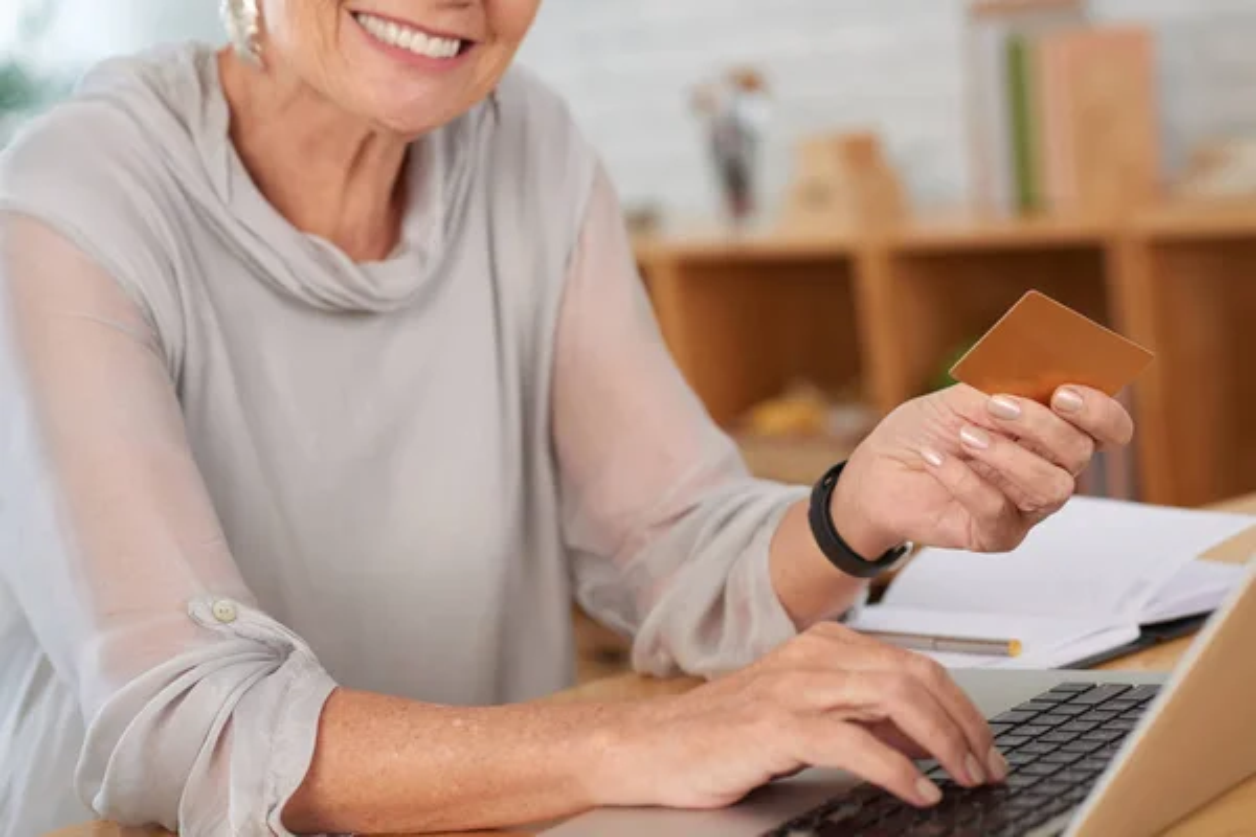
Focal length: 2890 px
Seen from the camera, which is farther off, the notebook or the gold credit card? It's the notebook.
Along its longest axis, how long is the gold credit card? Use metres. About 0.09 m.
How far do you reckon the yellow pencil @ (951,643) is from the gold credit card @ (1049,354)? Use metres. The distance is about 0.24 m.
